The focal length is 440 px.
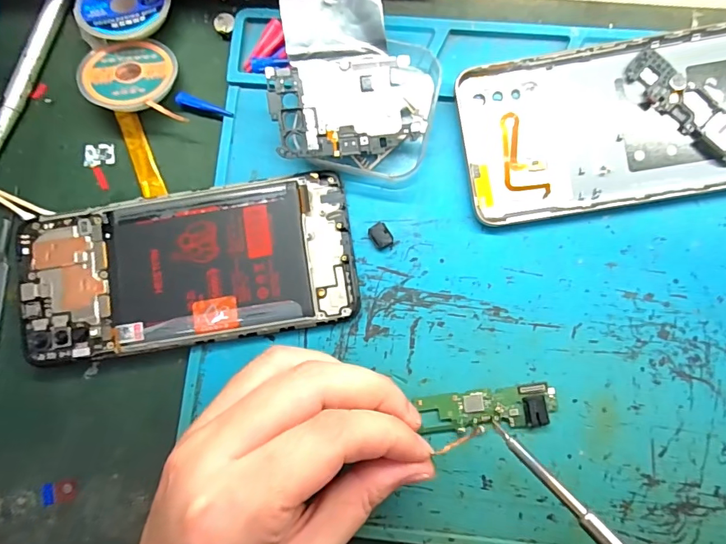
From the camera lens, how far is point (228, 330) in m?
0.21

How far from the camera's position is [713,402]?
18.9 centimetres

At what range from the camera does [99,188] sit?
0.23 meters

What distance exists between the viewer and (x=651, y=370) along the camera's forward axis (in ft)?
0.64

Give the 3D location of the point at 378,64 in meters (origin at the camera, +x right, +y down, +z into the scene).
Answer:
(0.008, -0.095, 0.204)

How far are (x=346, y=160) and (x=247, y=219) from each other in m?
0.06

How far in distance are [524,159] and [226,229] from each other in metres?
0.15

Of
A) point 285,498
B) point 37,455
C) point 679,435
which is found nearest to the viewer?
point 285,498

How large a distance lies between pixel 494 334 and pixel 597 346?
0.05 m

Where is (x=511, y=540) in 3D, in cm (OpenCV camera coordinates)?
(6.7, 12.0, 19.3)

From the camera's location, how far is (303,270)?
0.685ft

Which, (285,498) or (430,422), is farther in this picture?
(430,422)

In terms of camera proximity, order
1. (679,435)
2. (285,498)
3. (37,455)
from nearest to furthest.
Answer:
(285,498) < (679,435) < (37,455)

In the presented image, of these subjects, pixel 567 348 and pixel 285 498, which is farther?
pixel 567 348

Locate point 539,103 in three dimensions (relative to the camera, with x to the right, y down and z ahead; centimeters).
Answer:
(8.5, -8.1, 20.9)

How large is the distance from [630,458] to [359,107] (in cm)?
20.1

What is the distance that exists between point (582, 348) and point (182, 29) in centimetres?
25.7

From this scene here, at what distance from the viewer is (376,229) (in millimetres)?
213

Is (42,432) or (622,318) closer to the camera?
(622,318)

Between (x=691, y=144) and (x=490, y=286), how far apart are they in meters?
0.12

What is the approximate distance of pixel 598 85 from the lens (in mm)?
206

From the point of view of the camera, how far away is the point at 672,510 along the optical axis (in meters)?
0.19

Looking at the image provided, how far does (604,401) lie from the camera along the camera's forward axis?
19.5 cm
